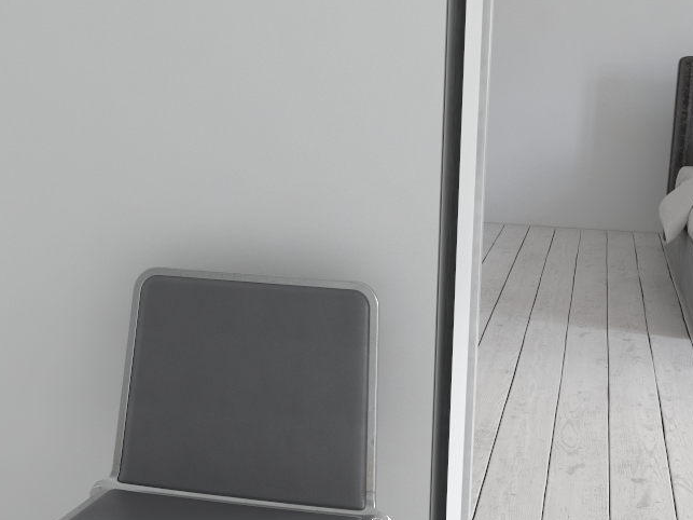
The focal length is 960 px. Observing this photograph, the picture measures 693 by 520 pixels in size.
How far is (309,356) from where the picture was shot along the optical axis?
1549 millimetres

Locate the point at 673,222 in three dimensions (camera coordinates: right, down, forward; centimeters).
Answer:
(160, -18, 458)

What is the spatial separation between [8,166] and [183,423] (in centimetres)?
58

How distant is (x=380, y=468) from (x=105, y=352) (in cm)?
56

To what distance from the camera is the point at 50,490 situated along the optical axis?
75.1 inches

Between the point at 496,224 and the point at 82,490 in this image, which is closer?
the point at 82,490

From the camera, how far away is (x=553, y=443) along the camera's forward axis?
2876 millimetres

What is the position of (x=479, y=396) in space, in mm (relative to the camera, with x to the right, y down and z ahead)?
(458, 472, 3273)

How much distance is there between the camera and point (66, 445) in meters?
1.88

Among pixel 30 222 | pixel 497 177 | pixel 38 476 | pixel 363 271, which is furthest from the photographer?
pixel 497 177

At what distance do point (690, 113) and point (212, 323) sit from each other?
15.6ft

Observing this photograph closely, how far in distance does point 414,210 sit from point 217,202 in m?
0.35

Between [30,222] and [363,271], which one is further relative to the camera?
[30,222]

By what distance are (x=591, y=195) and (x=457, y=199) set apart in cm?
485

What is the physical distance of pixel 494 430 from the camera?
298cm

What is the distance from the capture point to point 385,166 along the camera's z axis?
63.0 inches

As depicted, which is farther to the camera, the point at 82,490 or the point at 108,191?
the point at 82,490

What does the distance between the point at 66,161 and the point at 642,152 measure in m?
5.16

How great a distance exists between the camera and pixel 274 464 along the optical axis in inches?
61.3

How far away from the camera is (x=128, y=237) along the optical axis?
175cm

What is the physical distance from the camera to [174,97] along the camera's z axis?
167cm

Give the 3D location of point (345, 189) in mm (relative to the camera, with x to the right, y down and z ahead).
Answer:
(-1, -119, 1627)

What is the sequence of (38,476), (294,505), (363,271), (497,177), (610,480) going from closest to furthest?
(294,505)
(363,271)
(38,476)
(610,480)
(497,177)
